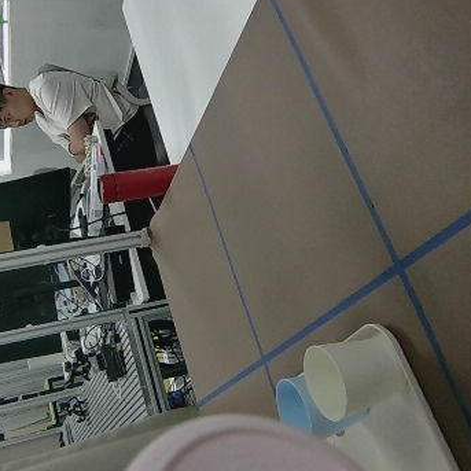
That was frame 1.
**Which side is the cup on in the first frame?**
right

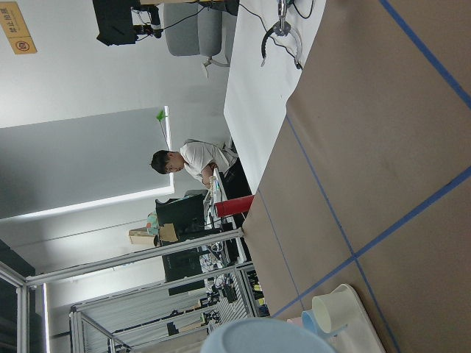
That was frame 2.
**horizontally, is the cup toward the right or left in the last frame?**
right

